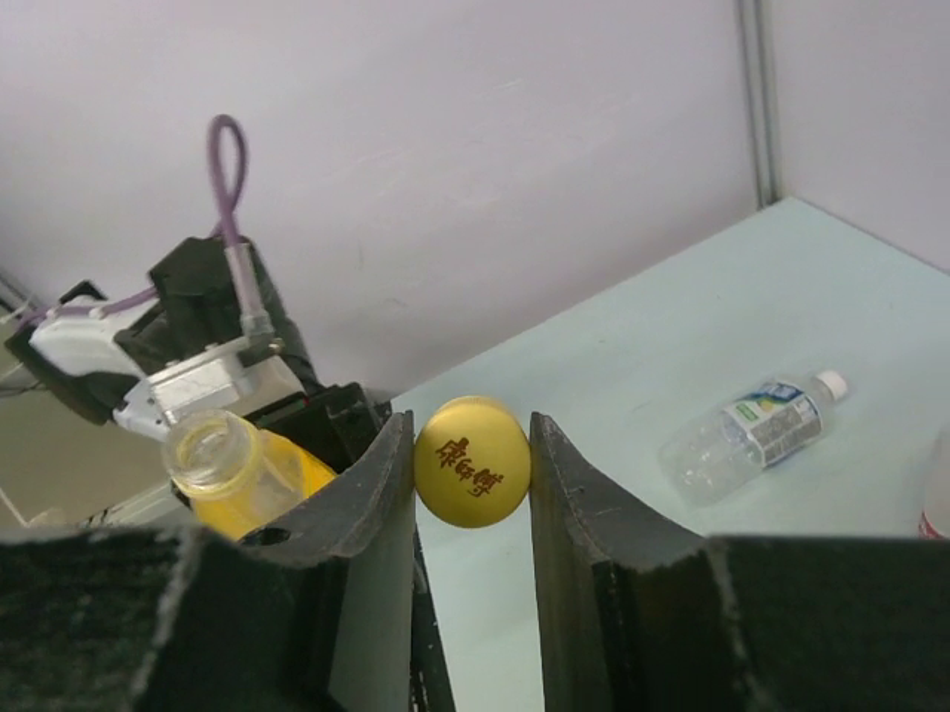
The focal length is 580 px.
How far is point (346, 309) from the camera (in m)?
0.88
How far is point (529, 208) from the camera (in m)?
0.86
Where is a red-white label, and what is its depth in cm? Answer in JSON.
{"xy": [925, 527], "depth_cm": 43.4}
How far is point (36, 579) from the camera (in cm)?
3.3
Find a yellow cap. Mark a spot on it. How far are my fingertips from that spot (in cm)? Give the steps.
Where the fingertips would meet: pixel (476, 425), depth ≈ 14.9 cm
Yellow cap: pixel (472, 453), depth ≈ 12.9 cm
Forward = object depth − fingertip depth = 12.9 − 14.9 = -2.0 cm
Right of the fingertips ≈ -0.1 cm
Down from the fingertips ≈ 0.4 cm
Distance = √(forward² + right² + down²) = √((-2.0)² + (-0.1)² + 0.4²) = 2.0 cm
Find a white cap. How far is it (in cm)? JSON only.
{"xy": [833, 378], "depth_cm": 58.6}
